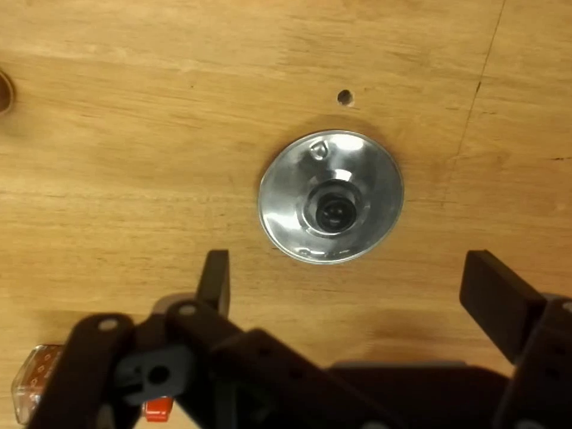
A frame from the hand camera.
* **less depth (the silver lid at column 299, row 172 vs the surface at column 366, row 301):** silver lid at column 299, row 172
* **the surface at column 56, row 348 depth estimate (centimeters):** 32.4
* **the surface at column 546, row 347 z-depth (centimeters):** 9.4
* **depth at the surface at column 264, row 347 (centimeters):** 9.2
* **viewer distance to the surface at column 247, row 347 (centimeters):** 9.1
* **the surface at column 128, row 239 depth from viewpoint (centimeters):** 29.6
